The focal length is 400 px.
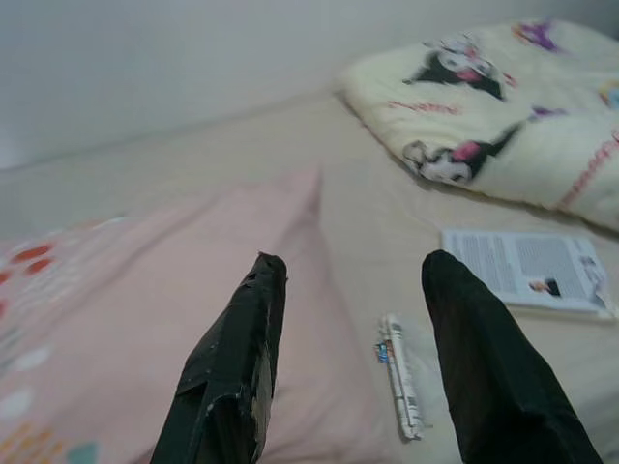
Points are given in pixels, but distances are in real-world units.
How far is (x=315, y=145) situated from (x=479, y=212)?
0.375 m

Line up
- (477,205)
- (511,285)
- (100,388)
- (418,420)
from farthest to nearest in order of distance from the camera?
(477,205) > (511,285) > (418,420) > (100,388)

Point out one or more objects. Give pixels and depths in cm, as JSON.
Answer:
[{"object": "cream cartoon-print blanket", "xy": [502, 106], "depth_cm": 80.4}, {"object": "printed white leaflet", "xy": [527, 271], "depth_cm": 53.5}, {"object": "small white tube", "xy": [400, 374], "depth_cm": 45.8}, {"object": "pink fabric pillow", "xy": [116, 300], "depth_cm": 39.4}]

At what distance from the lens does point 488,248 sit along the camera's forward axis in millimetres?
576

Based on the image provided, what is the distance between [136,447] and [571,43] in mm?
1179

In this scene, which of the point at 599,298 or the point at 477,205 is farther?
the point at 477,205

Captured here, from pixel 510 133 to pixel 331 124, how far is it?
42.0 cm

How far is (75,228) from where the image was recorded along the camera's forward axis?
49.2 cm

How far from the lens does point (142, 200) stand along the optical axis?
0.794 meters

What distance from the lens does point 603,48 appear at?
92.2 centimetres

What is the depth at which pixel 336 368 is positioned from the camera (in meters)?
0.383

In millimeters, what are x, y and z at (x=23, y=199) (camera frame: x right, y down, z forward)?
(-616, -70, 841)

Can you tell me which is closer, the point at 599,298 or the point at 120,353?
the point at 120,353

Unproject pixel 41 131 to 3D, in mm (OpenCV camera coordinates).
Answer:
(-627, -233, 911)

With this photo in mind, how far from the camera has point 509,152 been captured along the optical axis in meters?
0.600

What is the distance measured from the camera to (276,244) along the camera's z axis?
1.490 feet

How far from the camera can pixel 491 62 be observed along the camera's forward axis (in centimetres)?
92.2

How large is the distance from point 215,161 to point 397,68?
1.550 feet
